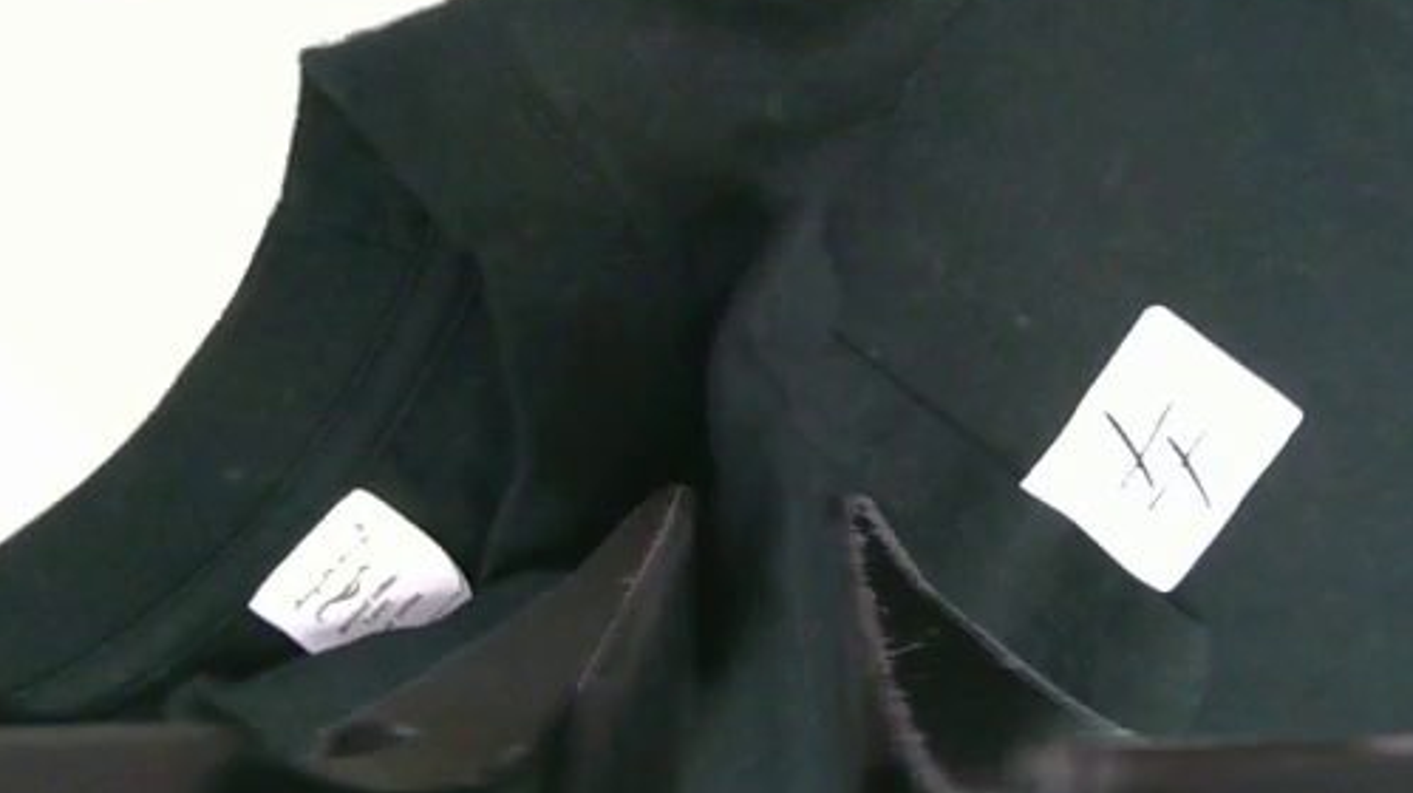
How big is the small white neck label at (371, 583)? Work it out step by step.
Real span ≈ 3.0 cm
Edge pixels: (306, 649), (422, 533)
Span in the image = √((422 − 306)² + (649 − 533)²) = 164 px
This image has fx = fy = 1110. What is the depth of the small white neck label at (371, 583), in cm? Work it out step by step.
Distance from the camera = focal length × real span ÷ span in the image = 1110 × 3.0 ÷ 164 = 20.3 cm
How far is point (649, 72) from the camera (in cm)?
16.0
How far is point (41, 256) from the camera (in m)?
0.168
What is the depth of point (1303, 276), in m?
0.230
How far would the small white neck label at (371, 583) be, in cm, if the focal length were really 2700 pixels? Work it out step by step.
Distance from the camera = focal length × real span ÷ span in the image = 2700 × 3.0 ÷ 164 = 49.4 cm
